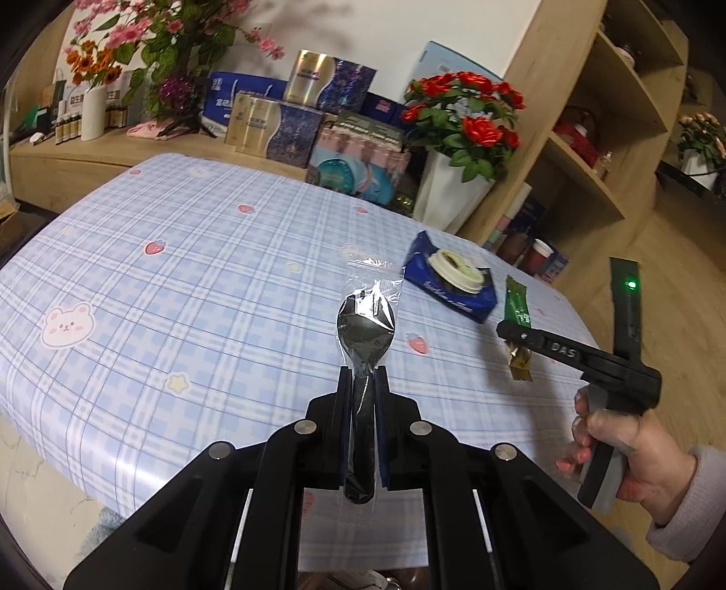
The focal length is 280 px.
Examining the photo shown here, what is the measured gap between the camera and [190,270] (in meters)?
0.256

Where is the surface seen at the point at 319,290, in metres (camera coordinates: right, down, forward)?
(-0.047, -0.012, 0.312)

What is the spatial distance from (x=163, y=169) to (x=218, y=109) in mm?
428

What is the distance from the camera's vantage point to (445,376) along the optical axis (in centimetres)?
28.5

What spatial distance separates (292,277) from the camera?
1.018 ft

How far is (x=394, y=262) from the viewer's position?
1.387 feet

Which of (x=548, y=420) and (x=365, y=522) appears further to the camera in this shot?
(x=548, y=420)

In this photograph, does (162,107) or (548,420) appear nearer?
(548,420)

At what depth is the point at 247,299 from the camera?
261 mm

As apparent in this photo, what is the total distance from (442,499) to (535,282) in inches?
31.50

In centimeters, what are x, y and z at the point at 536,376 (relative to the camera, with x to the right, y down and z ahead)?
(26.4, 11.4, 35.0)

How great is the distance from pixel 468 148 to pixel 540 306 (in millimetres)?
394

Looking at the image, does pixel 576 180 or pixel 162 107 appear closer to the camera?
pixel 162 107

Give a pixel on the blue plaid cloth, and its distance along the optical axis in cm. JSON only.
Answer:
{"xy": [181, 282], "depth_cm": 24.1}

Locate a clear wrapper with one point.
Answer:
(365, 327)

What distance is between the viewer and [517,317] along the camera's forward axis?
0.258 metres

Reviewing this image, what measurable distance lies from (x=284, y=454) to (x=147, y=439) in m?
0.155

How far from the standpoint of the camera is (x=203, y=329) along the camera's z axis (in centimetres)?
21.6

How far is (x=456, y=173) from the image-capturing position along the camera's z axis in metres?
0.545
